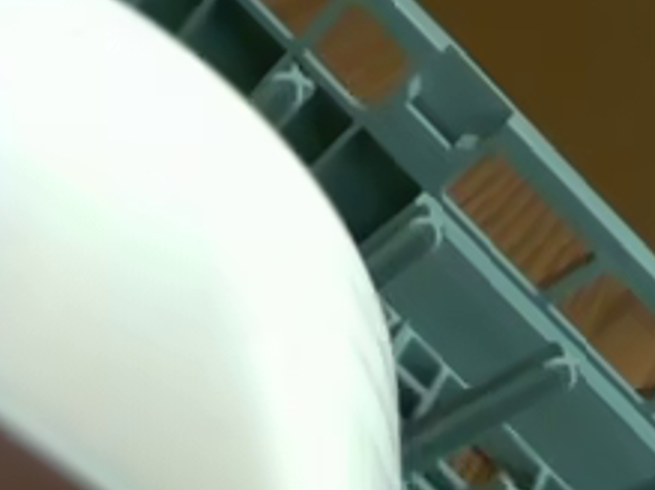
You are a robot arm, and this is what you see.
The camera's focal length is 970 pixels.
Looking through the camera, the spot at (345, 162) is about 13 inches away.
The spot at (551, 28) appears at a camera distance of 17 inches.
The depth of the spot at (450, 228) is 12 inches.
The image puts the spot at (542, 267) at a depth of 12 inches.
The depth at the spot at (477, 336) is 13 inches.
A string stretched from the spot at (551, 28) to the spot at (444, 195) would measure 7 inches.
